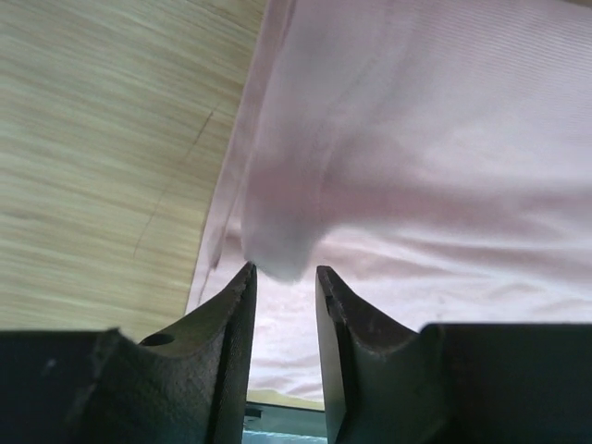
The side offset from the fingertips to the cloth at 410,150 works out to 4.5 cm to the right.
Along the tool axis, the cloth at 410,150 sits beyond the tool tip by 2.4 cm.
